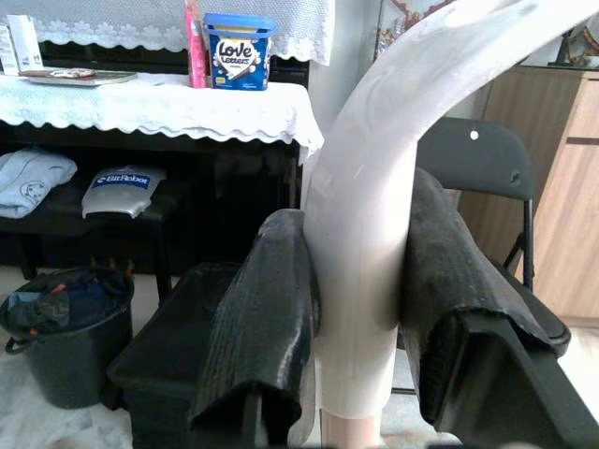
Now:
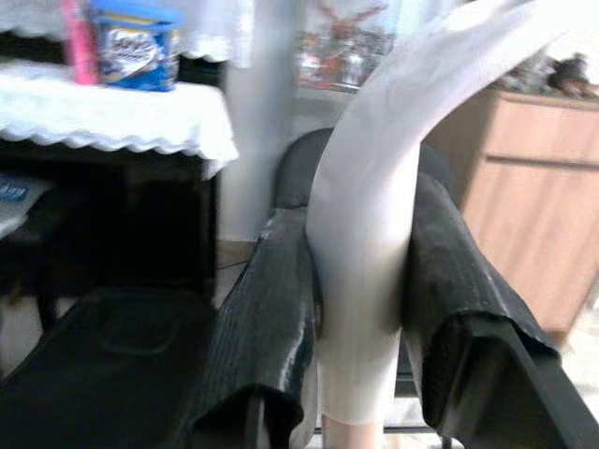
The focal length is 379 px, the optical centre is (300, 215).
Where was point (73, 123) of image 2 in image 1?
[191, 119]
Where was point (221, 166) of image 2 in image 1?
[310, 153]
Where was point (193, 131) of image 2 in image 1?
[289, 122]
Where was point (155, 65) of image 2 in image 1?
[254, 68]
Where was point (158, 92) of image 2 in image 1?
[256, 90]
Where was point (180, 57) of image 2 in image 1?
[271, 60]
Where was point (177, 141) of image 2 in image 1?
[274, 132]
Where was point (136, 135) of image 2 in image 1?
[239, 128]
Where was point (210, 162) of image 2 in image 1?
[303, 149]
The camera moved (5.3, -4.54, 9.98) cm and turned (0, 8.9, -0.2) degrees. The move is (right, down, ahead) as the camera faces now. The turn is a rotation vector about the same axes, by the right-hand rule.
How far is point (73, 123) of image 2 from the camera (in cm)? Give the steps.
Match in image 1: (191, 119)
Lens distortion: small
With the camera's turn undone = (191, 119) rotated by (0, -8.9, 0.2) degrees = (124, 113)
Disparity in x = 124 - 73 = 51 px
Pixels from centre = 124 - 300 = -176 px
Depth = (focal length × move right - pixels from centre × move ahead) / disparity = (379 × 5.3 - (-176) × 9.98) / 51 = (2008.7 - (-1756.48)) / 51 = 3765.18 / 51 = 73.8 cm
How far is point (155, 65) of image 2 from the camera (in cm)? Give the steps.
Match in image 1: (254, 68)
Lens distortion: small
With the camera's turn undone = (254, 68) rotated by (0, -8.9, 0.2) degrees = (193, 63)
Disparity in x = 193 - 155 = 38 px
Pixels from centre = 193 - 300 = -107 px
Depth = (focal length × move right - pixels from centre × move ahead) / disparity = (379 × 5.3 - (-107) × 9.98) / 38 = (2008.7 - (-1067.86)) / 38 = 3076.56 / 38 = 81.0 cm
